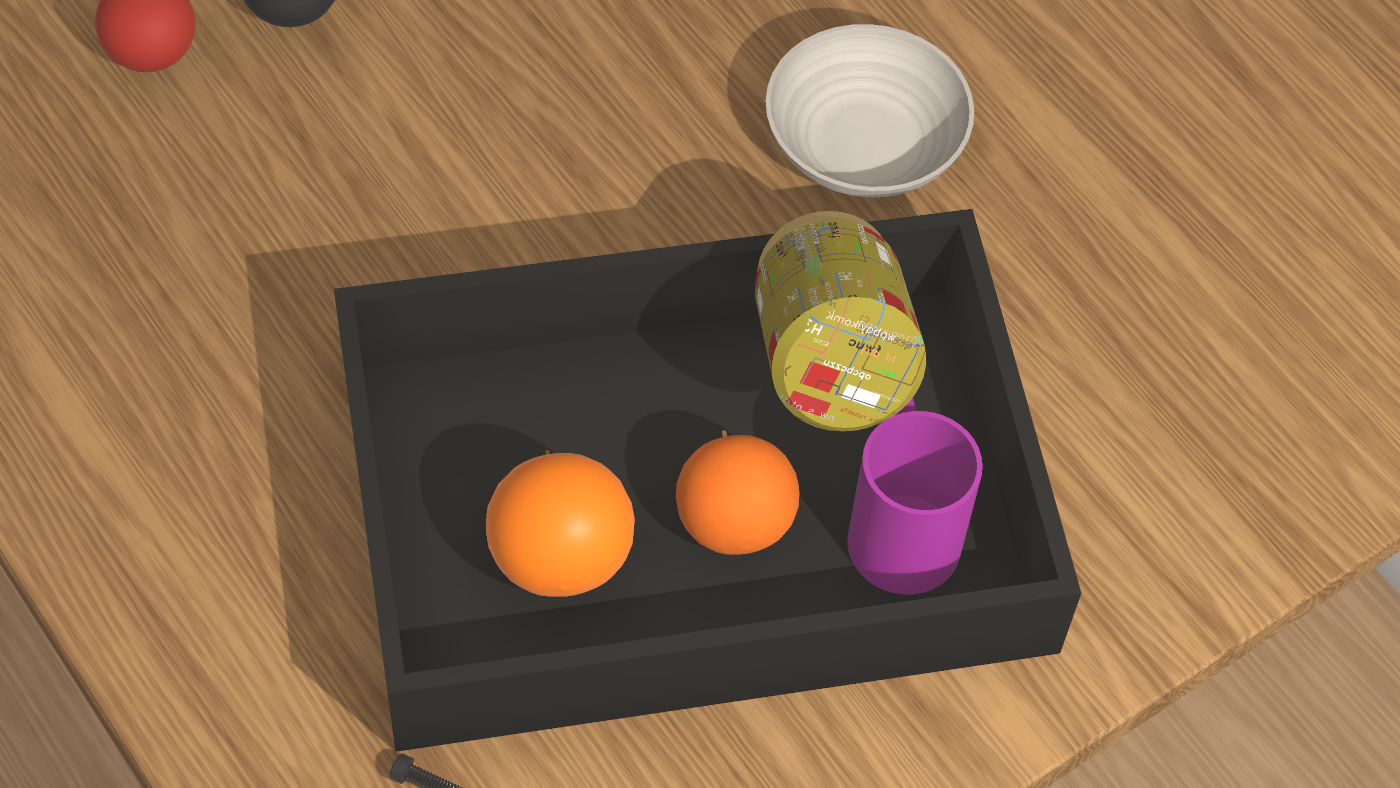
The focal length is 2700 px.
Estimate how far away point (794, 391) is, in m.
1.482
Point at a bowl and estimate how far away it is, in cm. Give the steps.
Pixel: (869, 110)
Edges: (767, 111), (973, 111)
Size in the image = 973 - 767 = 206 px
Actual size ~ 13.0 cm
Depth = focal length * actual size / size in the image = 2700 * 13.0 / 206 = 170.4 cm
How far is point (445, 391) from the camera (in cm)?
161.0
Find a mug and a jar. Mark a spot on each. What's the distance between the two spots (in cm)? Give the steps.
Mug: pixel (919, 479), depth ~ 156.4 cm
Jar: pixel (838, 322), depth ~ 146.2 cm
Offset across the image ~ 10.2 cm
Depth offset = 156.4 - 146.2 = 10.2 cm
Total distance = sqrt(offset across the image**2 + depth offset**2) = sqrt(10.2**2 + 10.2**2) = 14.4 cm
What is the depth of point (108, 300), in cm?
163.7
